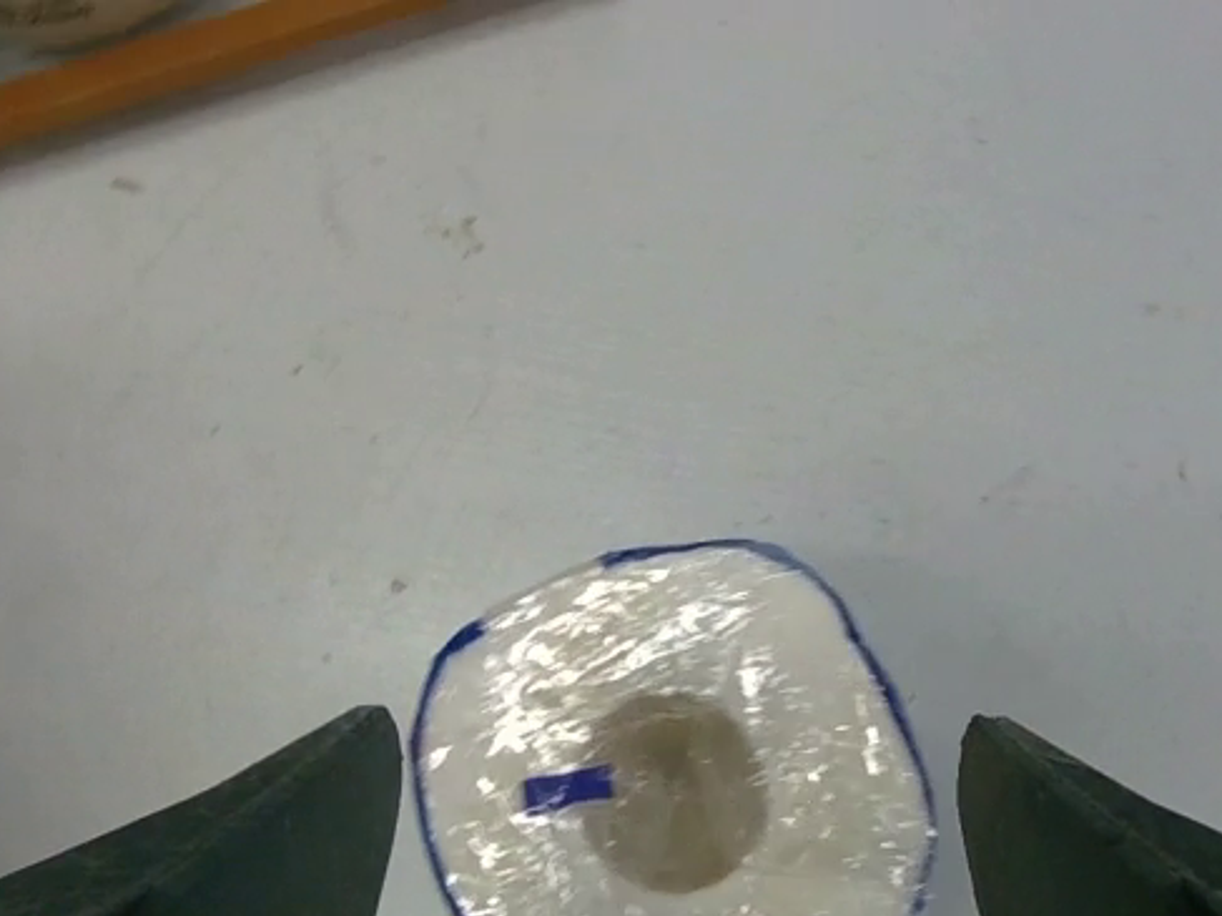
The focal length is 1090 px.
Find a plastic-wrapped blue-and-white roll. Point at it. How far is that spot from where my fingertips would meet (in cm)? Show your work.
Where the fingertips would meet: pixel (677, 734), depth ≈ 14.9 cm
Plastic-wrapped blue-and-white roll: pixel (673, 799), depth ≈ 22.1 cm
Forward = object depth − fingertip depth = 22.1 − 14.9 = 7.2 cm
Right of the fingertips ≈ -0.2 cm
Down from the fingertips ≈ 2.2 cm
Straight-line distance = √(forward² + right² + down²) = √(7.2² + (-0.2)² + 2.2²) = 7.5 cm
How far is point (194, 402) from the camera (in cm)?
36.7
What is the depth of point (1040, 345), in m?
0.365
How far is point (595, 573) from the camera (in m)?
0.233
